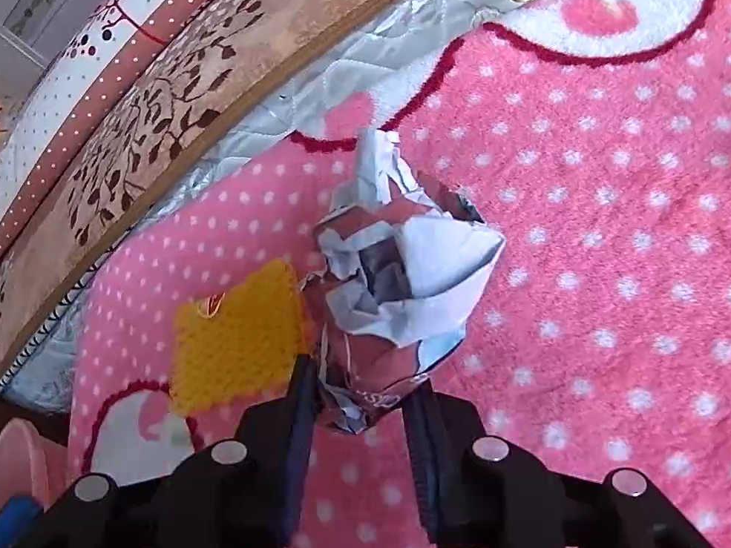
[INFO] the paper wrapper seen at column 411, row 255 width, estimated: 31 mm
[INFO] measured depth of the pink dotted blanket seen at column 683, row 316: 107 mm
